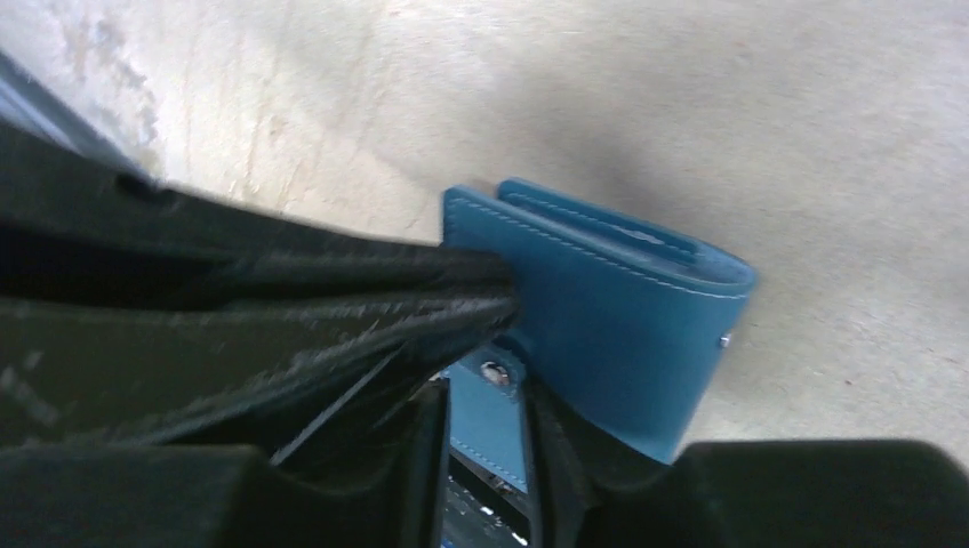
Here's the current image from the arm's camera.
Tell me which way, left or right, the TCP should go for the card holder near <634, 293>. Right
